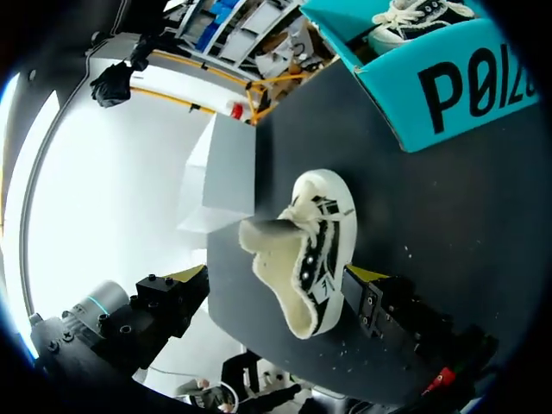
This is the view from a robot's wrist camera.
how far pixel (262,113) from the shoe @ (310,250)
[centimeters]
195.9
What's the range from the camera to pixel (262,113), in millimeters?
1838
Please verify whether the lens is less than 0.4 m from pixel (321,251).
Yes
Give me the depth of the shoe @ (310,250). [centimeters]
20.3
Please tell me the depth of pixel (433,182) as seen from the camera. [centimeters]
16.2
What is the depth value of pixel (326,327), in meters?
0.219
